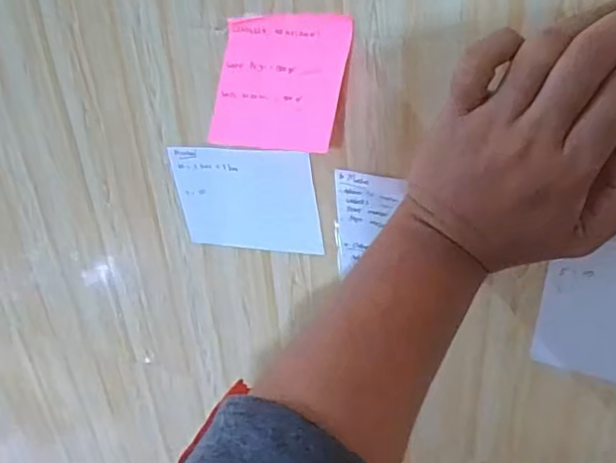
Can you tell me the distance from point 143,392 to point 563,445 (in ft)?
1.21

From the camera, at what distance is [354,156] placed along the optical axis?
0.35 meters

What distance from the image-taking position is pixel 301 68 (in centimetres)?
32.0

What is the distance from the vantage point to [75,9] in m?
0.38

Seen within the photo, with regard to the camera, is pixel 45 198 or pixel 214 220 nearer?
pixel 214 220

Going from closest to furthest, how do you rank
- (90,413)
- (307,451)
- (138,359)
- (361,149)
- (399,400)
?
(307,451), (399,400), (361,149), (138,359), (90,413)

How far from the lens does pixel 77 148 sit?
44.3cm

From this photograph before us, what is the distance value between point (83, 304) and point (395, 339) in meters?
0.36

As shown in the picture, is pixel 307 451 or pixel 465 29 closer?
pixel 307 451

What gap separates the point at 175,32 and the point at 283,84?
8.5cm

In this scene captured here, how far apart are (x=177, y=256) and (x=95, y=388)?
226 millimetres

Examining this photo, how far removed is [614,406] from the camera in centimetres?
36.2

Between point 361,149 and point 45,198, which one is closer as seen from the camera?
point 361,149

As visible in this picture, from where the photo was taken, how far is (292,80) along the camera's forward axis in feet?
1.05

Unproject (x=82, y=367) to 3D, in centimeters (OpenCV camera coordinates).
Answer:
(-21.4, 12.9, 58.8)

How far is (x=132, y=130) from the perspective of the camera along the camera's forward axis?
412 mm

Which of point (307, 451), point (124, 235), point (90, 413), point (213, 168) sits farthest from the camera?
point (90, 413)

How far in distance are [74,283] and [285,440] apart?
0.37 m

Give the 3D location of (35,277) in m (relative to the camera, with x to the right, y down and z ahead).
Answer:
(-0.243, 0.041, 0.550)

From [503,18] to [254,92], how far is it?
0.445 ft

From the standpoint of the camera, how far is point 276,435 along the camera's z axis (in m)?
0.22

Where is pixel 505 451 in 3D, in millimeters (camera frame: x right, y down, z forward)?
(139, 155, 419)

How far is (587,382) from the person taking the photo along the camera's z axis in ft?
1.18
